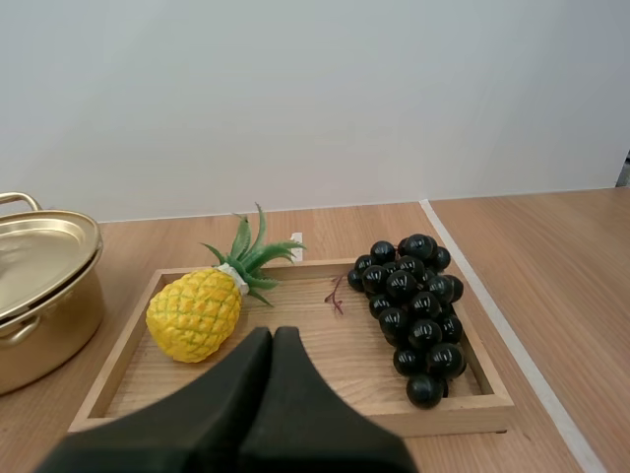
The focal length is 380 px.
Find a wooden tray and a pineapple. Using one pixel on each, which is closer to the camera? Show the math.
Wooden tray: at (348, 350), depth: about 28.1 cm
Pineapple: at (193, 312), depth: about 24.9 cm
Depths: 24.9 < 28.1
Answer: pineapple
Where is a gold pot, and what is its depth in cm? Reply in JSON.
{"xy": [51, 248], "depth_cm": 30.5}
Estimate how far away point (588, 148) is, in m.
0.468
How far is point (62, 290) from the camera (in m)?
0.263
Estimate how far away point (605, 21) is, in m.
0.392
